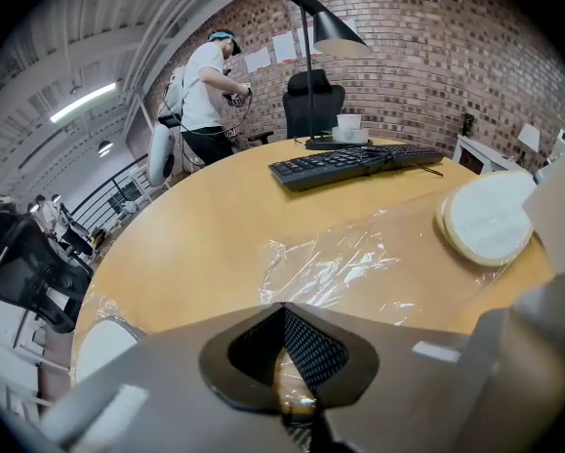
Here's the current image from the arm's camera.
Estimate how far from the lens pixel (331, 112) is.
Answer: Approximately 92.4 cm.
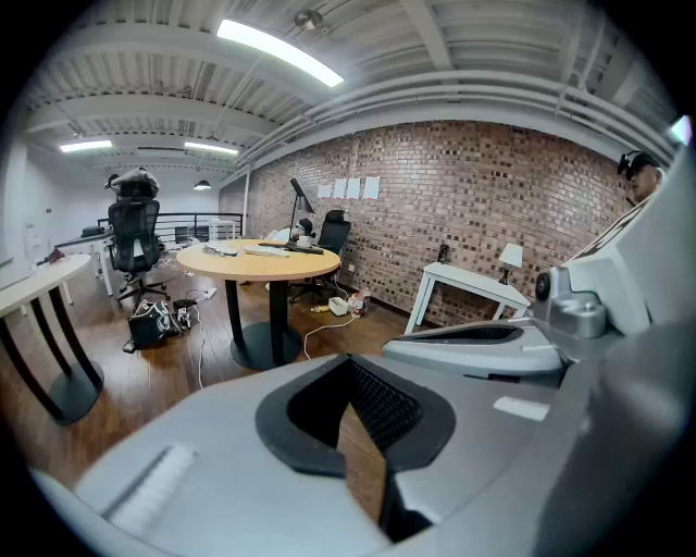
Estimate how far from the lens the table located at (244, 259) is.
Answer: Approximately 72.1 cm.
